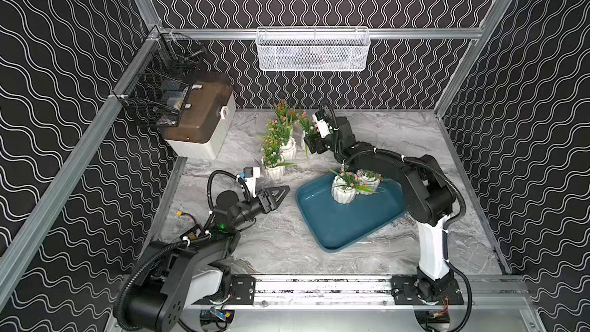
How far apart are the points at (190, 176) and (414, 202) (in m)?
0.819
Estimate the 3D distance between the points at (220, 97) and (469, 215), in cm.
102.4
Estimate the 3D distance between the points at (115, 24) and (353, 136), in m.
0.775
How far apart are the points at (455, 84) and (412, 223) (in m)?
0.638
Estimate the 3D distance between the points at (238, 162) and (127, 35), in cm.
56.5
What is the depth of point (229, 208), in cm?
65.2
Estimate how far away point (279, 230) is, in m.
0.875
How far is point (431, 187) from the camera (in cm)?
57.3
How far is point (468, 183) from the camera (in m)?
1.046
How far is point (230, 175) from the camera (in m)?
0.748
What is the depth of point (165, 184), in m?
1.031
